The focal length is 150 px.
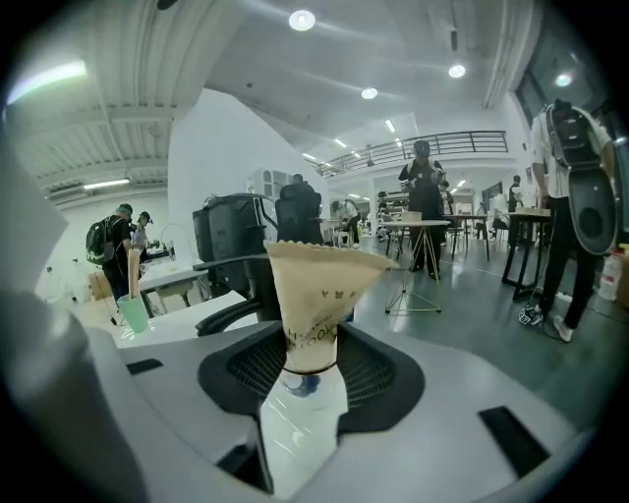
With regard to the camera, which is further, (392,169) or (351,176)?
(351,176)

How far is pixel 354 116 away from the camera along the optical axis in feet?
16.025

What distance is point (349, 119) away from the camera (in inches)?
200.71

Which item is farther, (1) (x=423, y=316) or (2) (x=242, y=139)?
(2) (x=242, y=139)

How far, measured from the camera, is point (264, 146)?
2.715 metres

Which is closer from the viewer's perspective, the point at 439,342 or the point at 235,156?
the point at 439,342

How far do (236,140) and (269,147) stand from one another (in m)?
0.797

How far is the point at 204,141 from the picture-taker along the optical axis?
1.748 m

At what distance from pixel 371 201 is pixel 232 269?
5442 millimetres

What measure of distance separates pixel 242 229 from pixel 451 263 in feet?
9.260

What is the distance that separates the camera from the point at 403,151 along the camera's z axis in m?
4.466

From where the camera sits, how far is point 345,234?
12.475 feet

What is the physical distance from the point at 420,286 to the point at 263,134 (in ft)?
12.747

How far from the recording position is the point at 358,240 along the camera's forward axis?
3.932 m

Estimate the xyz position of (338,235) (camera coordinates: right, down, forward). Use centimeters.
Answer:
(65.3, -36.8, 382.3)

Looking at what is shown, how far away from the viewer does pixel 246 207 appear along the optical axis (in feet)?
4.312

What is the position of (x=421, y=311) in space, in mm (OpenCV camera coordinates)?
(833, 485, 952)

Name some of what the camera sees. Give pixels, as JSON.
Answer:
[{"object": "toothbrush", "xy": [319, 275]}]
